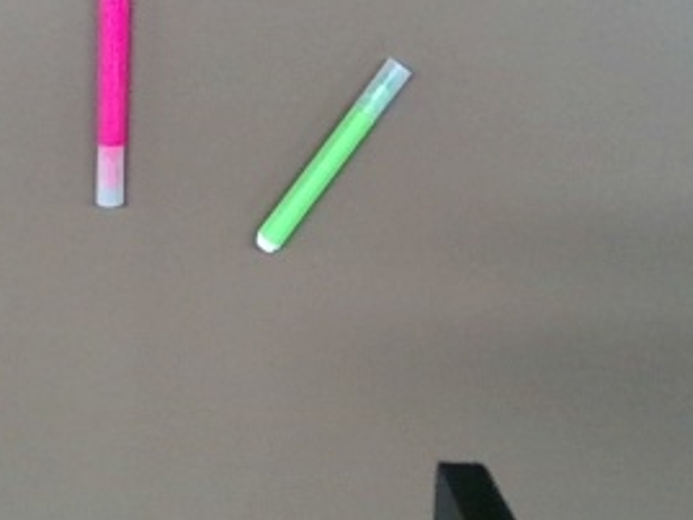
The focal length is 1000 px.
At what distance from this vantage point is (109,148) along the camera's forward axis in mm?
560

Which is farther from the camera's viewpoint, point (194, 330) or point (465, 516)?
point (194, 330)

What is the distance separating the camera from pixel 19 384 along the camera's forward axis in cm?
60.6

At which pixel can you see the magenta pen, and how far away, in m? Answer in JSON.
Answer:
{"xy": [117, 91], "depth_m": 0.553}

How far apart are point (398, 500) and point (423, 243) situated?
0.544 feet

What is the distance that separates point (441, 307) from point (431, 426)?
7.6 centimetres

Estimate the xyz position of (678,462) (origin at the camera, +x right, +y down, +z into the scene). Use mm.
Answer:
(201, 121, 664)

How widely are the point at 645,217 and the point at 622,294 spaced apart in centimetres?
4.9

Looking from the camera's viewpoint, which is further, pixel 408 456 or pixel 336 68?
pixel 408 456

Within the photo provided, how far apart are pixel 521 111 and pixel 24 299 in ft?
1.03

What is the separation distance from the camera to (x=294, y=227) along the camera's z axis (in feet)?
1.93

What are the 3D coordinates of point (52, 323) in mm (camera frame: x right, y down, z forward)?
(-178, 38, 597)

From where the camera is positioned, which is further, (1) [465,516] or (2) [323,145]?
(2) [323,145]

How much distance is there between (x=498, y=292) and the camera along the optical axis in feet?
2.04

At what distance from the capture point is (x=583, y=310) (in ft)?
2.07

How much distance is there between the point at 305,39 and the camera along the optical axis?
56.5cm

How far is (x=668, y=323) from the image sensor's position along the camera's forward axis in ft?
2.09

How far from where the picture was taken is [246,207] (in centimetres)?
58.9
